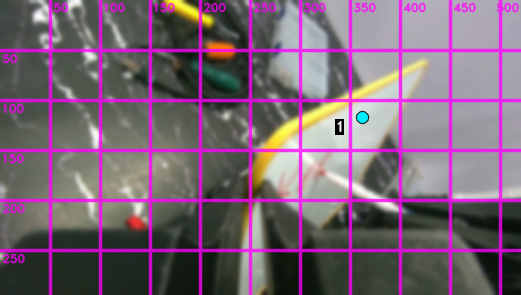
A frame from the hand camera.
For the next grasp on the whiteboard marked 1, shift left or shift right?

right

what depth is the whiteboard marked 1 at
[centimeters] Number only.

23.7

